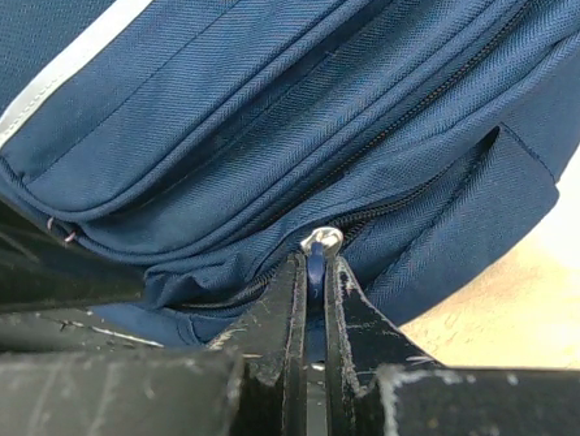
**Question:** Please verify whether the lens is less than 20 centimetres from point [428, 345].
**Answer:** no

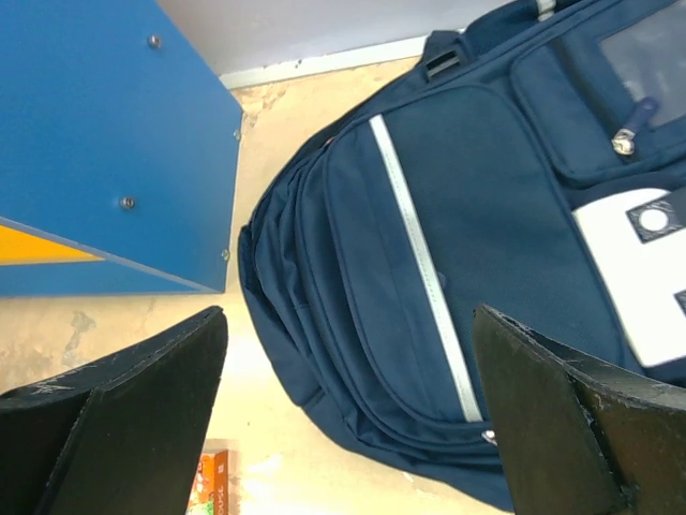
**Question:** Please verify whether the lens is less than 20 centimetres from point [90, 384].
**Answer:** yes

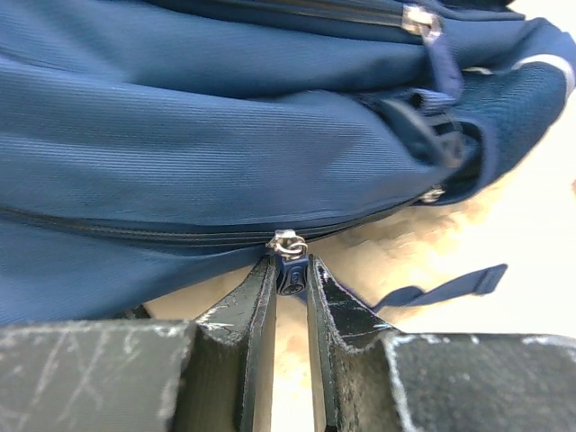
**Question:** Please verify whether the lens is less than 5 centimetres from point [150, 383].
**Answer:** yes

